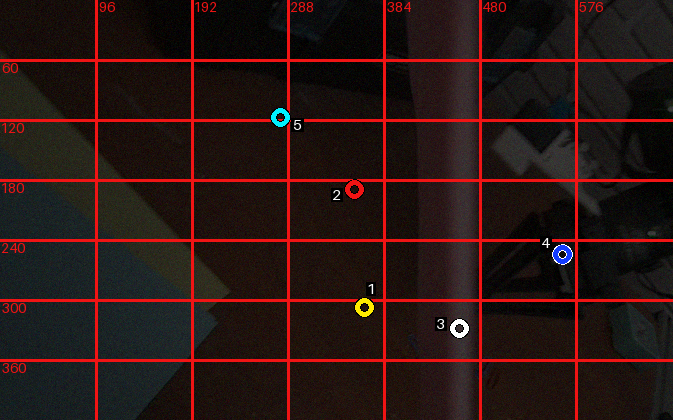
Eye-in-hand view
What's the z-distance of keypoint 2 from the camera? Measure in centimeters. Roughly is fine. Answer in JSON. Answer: {"value_cm": 44}
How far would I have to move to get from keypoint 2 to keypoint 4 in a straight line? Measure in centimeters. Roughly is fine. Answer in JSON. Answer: {"value_cm": 19}
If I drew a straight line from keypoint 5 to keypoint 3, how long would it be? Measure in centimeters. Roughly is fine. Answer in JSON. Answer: {"value_cm": 38}
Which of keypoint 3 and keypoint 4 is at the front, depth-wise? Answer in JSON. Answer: {"value": "keypoint 3"}
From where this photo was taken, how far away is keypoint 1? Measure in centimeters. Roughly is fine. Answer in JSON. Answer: {"value_cm": 38}
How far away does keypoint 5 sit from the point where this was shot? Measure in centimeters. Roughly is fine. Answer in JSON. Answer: {"value_cm": 44}
